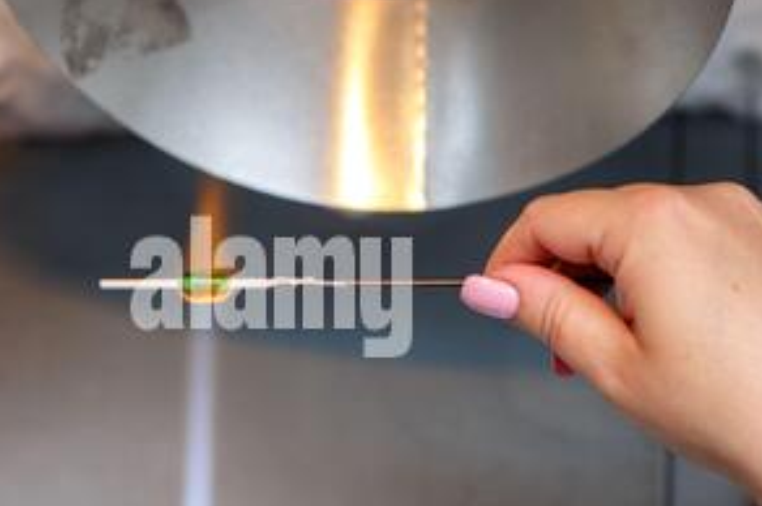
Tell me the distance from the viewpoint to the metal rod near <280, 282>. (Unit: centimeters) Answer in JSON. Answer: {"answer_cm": 74.4}
